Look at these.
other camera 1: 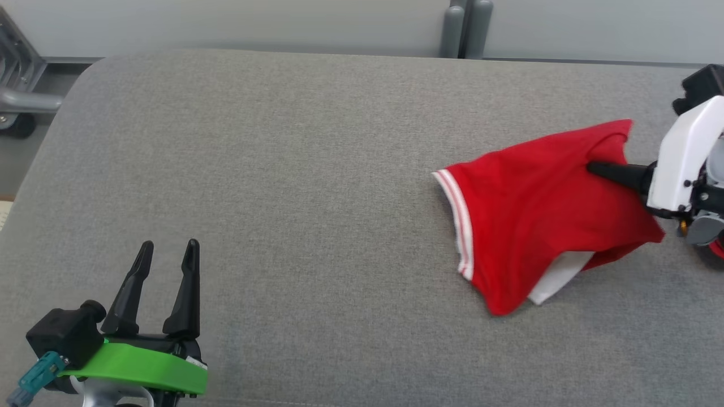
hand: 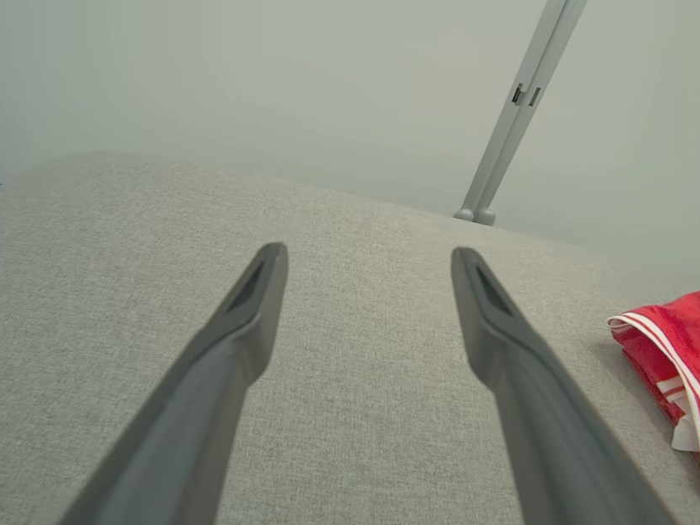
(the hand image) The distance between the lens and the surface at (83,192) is 15.2 in.
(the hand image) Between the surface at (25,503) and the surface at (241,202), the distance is 11.4 in.
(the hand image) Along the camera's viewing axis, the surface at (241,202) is 16.6 in out.
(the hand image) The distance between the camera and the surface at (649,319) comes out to 12.2 in.
